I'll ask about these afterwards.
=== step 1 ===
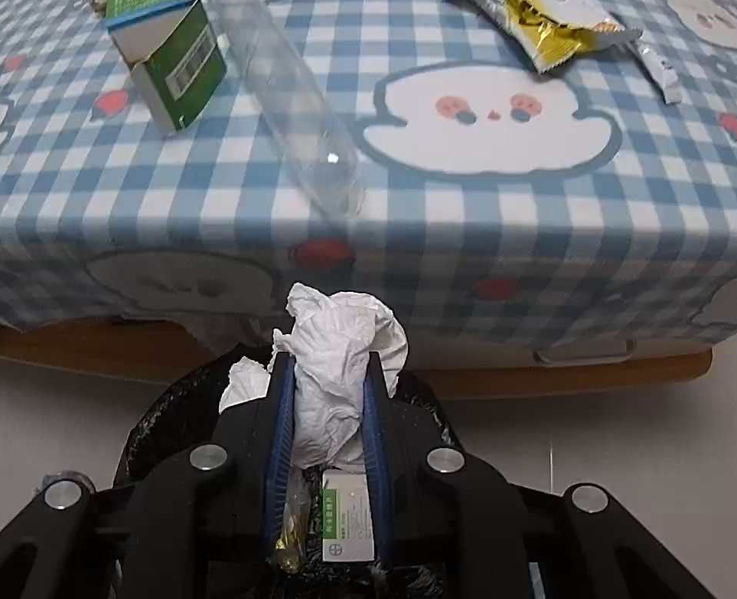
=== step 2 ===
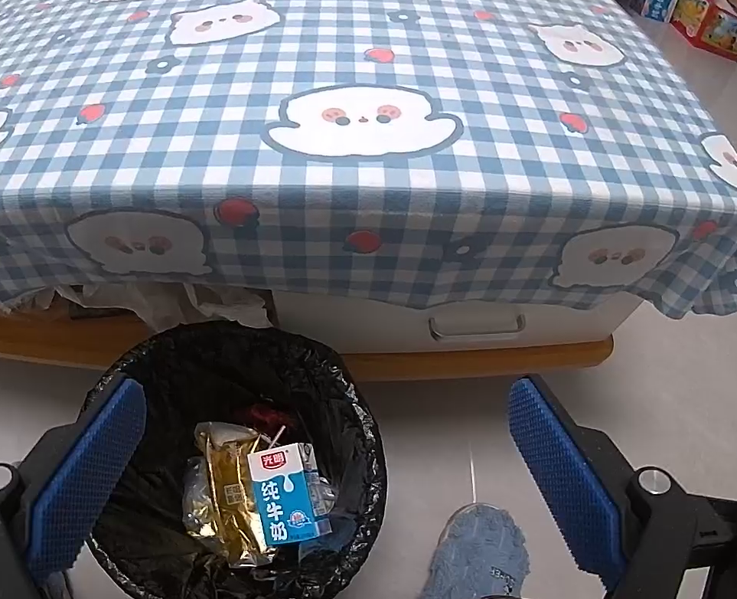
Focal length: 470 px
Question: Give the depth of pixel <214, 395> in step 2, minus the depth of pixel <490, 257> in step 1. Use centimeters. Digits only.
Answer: 31

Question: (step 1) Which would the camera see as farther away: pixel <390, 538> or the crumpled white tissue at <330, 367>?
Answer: crumpled white tissue at <330, 367>

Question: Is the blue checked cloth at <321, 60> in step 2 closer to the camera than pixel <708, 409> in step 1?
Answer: yes

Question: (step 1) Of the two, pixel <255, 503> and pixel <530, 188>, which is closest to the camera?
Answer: pixel <255, 503>

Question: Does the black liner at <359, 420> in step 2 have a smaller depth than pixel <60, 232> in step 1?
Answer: no

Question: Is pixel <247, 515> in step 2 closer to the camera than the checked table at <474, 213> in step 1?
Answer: no

